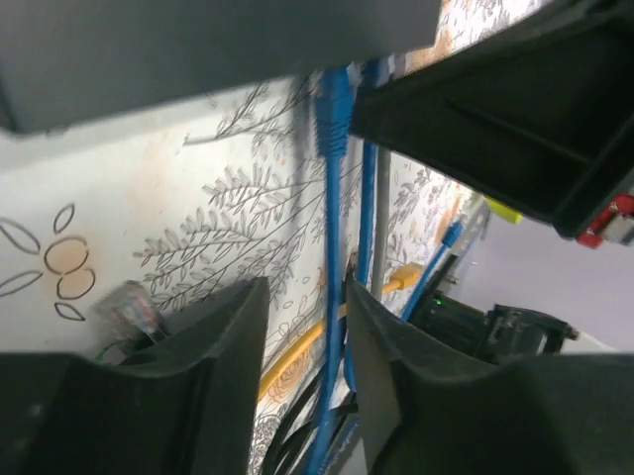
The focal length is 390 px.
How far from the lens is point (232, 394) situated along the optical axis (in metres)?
0.086

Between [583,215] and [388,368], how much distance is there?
3.83 inches

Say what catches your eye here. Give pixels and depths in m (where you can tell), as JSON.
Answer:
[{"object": "blue plug", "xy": [332, 108], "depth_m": 0.132}, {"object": "blue cable", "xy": [330, 247]}]

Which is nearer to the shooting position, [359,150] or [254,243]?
[254,243]

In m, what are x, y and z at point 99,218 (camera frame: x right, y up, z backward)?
(-0.050, 0.006, -0.092)

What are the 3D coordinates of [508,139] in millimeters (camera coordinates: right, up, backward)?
(69, 35, -133)

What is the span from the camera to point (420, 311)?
1.465 ft

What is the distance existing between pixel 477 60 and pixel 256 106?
0.072 m

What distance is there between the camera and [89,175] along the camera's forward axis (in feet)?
0.285

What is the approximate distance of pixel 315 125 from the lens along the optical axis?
0.139 m

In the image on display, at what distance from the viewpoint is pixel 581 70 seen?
0.117m

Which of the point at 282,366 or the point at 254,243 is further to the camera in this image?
the point at 282,366

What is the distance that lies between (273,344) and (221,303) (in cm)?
5.3

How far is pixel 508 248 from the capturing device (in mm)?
678

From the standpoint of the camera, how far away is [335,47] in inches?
4.09

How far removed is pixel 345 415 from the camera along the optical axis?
1.043 ft

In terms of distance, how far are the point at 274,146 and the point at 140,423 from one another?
0.347ft

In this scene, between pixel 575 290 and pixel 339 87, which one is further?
pixel 575 290
